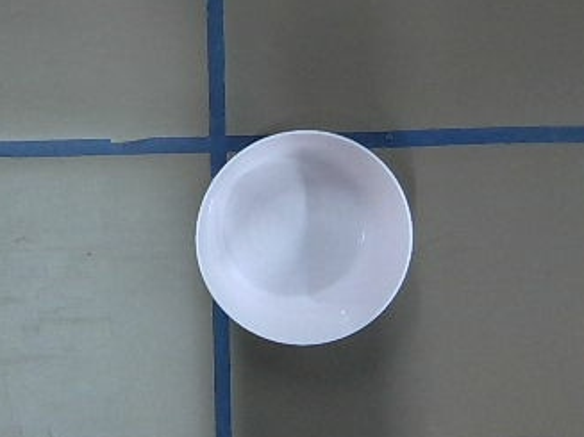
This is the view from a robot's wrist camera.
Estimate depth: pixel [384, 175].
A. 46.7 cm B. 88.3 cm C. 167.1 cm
A. 46.7 cm

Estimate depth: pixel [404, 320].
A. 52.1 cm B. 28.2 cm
A. 52.1 cm

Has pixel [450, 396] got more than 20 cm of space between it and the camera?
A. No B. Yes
B. Yes

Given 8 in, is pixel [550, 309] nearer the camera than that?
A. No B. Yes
A. No

